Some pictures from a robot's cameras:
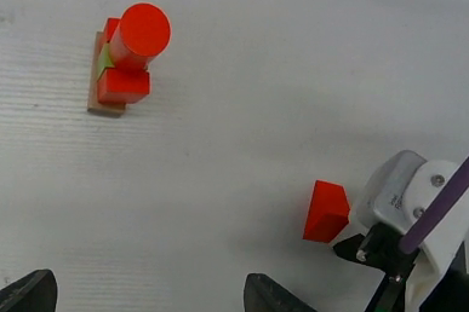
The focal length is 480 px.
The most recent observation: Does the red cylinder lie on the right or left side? left
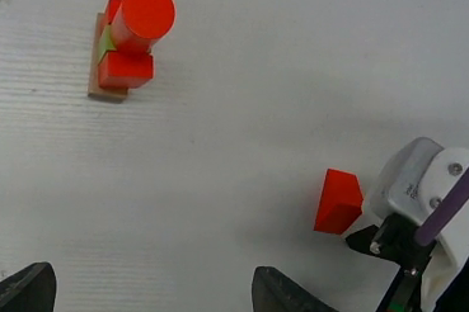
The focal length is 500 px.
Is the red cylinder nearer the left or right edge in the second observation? left
